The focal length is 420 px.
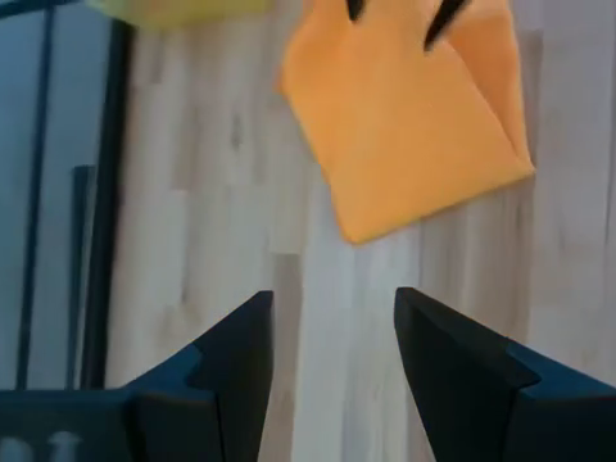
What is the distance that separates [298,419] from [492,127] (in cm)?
28.2

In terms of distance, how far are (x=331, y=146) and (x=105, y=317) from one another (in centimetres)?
30.7

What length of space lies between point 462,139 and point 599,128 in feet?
0.292

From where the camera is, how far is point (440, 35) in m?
0.216

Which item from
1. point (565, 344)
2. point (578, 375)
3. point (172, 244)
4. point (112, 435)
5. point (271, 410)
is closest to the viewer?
point (112, 435)

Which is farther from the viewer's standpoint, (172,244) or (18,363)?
(18,363)

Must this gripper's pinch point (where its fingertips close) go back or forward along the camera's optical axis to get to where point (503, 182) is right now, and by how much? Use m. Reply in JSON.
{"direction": "forward", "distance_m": 0.195}

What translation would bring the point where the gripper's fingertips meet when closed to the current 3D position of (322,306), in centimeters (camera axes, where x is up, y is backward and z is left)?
(-4.4, -24.7, -0.6)

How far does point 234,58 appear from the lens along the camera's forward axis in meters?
0.407

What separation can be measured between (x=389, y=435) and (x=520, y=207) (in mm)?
203

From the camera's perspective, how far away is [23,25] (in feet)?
6.084

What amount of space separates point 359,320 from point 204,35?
0.321 m

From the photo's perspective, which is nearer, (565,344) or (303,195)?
(565,344)

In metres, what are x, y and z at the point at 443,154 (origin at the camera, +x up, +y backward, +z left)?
(0.057, -0.315, -0.101)

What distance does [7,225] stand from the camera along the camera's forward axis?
1.833m

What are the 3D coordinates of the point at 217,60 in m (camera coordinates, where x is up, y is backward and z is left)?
(0.170, -0.414, 0.091)

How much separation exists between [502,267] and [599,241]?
0.206 ft

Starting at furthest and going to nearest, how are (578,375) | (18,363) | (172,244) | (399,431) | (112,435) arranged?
(18,363), (172,244), (399,431), (578,375), (112,435)

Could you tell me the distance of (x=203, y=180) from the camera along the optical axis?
0.411 metres

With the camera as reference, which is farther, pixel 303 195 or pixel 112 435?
pixel 303 195

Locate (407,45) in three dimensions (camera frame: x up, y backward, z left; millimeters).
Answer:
(143, -324, -76)

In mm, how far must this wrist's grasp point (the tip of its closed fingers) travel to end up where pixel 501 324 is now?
243

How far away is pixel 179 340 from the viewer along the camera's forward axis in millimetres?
411

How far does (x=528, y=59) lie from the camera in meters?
0.310

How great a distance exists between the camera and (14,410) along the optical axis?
34 millimetres

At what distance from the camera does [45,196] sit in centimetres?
174.1

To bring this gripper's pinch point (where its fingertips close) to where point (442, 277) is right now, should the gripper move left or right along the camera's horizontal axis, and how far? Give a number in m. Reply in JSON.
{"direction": "right", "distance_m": 0.096}
